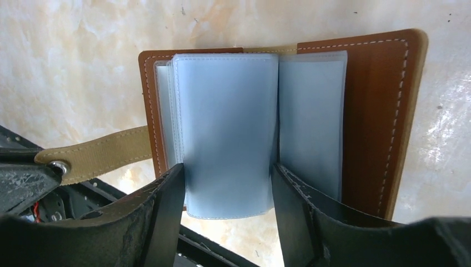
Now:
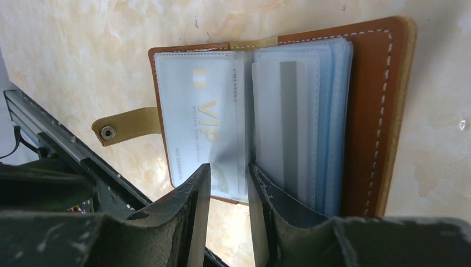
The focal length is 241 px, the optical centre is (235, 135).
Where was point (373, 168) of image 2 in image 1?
moved
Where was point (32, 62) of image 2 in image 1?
out of view
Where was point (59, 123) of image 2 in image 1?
[18, 137]
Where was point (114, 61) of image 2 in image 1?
[90, 58]
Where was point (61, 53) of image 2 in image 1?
[22, 57]
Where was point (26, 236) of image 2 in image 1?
on the gripper
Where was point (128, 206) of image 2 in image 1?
hidden
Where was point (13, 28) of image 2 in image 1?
out of view
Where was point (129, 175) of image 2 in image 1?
[110, 178]
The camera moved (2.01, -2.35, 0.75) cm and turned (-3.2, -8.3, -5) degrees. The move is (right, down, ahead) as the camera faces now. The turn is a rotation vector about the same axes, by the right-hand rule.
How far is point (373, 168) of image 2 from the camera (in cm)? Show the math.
In image 1: it moved, so can't triangulate
Depth by eye: about 9.2 cm
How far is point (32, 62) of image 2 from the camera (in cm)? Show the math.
In image 1: out of view, so can't triangulate
Depth by eye: about 36.1 cm
